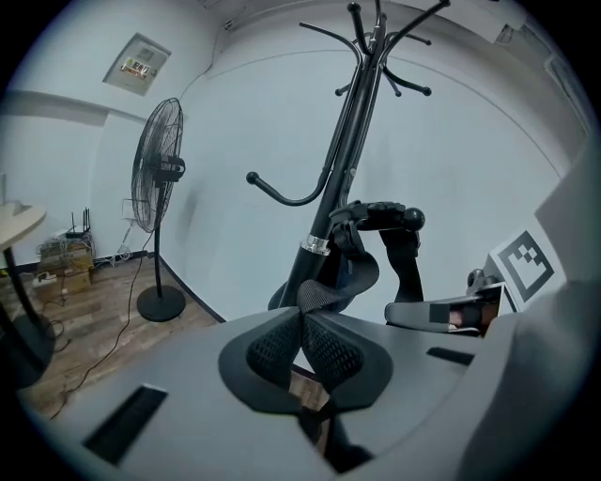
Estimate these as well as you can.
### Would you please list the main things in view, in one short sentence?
There is a coat rack with a black strap hanging on it, a fan, a round-topped table, some boxes, a wall panel and a gripper.

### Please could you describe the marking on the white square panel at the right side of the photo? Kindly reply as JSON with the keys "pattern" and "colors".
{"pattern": "blocky square fiducial-style marker", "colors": ["black", "white"]}

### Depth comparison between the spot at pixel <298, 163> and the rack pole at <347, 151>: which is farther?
spot at pixel <298, 163>

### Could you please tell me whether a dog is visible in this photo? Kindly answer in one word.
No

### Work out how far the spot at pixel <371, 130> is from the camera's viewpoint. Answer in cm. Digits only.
54.0

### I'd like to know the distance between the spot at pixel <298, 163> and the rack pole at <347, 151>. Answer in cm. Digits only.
54.0

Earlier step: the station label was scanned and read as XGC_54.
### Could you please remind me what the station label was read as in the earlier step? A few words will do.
It read XGC_54.

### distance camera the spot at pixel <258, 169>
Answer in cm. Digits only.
73.3

